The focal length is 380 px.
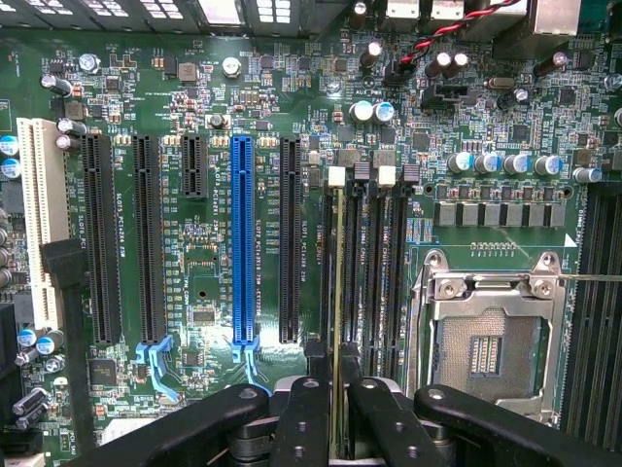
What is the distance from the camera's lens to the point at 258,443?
3.66 inches

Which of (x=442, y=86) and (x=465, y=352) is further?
(x=465, y=352)

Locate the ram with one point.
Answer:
(336, 291)

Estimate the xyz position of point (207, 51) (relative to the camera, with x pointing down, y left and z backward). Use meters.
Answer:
(-0.080, 0.044, -0.163)

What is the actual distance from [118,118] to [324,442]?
15.3 centimetres

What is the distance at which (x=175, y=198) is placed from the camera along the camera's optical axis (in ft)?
0.558

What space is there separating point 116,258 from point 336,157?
10.9cm

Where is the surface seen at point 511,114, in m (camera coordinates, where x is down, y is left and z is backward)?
(-0.057, -0.093, -0.174)

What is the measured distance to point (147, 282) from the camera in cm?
16.9

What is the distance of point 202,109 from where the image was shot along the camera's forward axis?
166 millimetres

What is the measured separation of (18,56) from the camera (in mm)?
159

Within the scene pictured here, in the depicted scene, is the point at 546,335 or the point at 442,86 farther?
the point at 546,335

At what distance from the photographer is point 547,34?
0.142 metres

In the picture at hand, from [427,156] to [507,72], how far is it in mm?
52

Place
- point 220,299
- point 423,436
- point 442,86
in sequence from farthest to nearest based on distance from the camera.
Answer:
point 220,299 > point 442,86 > point 423,436

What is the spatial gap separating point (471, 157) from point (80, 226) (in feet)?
0.580

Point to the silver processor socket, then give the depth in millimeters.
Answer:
[487,341], 186 millimeters

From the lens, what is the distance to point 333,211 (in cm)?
17.3

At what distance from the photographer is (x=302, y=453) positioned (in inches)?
2.89
